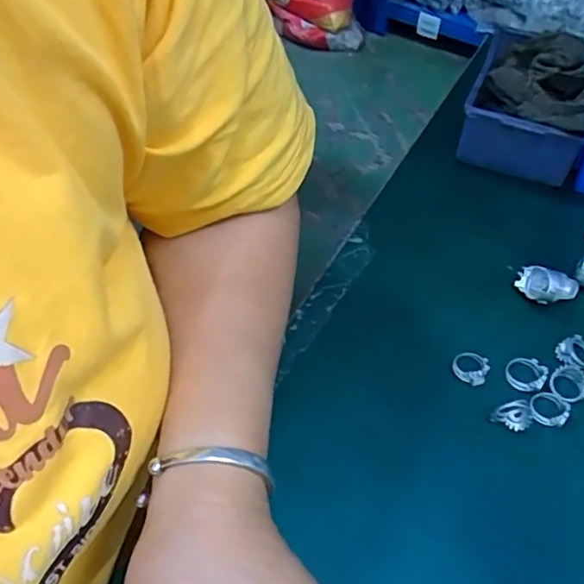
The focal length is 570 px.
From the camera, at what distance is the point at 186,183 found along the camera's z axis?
228mm

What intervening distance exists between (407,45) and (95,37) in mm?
2161

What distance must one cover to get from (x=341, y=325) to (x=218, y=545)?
199 millimetres

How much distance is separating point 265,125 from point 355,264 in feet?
0.57

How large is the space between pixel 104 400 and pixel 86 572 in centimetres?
10.2

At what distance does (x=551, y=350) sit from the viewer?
13.57 inches

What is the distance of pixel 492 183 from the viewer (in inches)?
17.83

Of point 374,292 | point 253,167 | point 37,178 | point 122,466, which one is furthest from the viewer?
point 374,292

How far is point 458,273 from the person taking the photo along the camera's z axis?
39.2 cm

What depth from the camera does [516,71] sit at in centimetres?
47.0

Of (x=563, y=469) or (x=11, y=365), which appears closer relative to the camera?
(x=11, y=365)

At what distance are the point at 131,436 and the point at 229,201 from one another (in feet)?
0.35

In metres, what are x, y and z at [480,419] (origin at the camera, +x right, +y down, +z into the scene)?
(0.111, 0.075, 0.323)

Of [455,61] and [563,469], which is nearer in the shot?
[563,469]

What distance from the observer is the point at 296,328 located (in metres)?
0.36

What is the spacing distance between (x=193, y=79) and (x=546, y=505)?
0.27 metres

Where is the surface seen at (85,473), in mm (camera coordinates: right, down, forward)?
(-69, 61, 195)

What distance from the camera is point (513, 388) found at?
0.33 m

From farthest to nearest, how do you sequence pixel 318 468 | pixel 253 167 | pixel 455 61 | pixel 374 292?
pixel 455 61 > pixel 374 292 > pixel 318 468 > pixel 253 167

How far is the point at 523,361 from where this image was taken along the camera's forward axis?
13.38 inches

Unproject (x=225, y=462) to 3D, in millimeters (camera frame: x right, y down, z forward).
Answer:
(-24, 62, 208)

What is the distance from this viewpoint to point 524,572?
0.896 feet

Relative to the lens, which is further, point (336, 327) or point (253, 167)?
point (336, 327)
